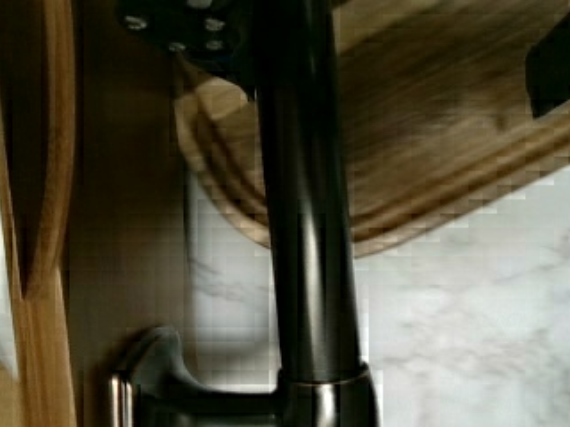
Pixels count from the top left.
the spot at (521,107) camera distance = 0.199 meters
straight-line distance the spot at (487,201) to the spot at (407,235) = 0.032 meters
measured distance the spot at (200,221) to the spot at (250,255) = 0.025 meters
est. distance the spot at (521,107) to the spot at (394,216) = 0.060 meters
